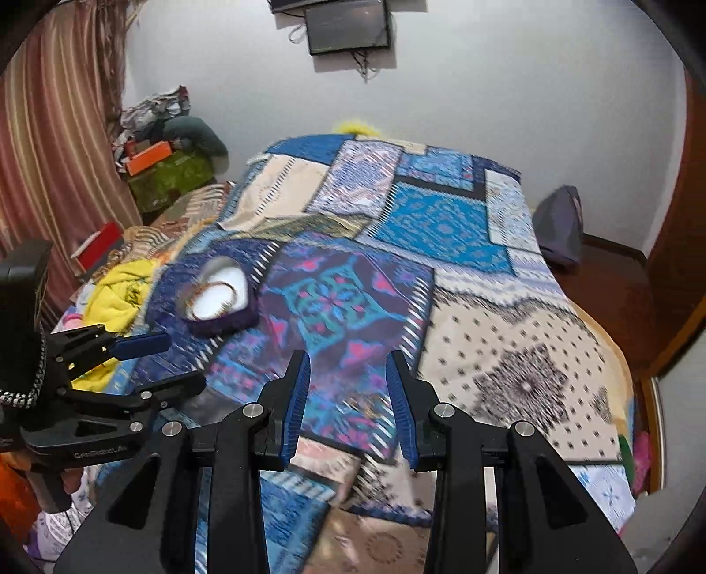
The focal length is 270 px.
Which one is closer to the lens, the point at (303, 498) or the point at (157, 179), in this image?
the point at (303, 498)
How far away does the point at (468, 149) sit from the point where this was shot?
~116.8 cm
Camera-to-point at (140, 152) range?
~107.6 cm
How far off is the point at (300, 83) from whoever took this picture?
~113.1 cm
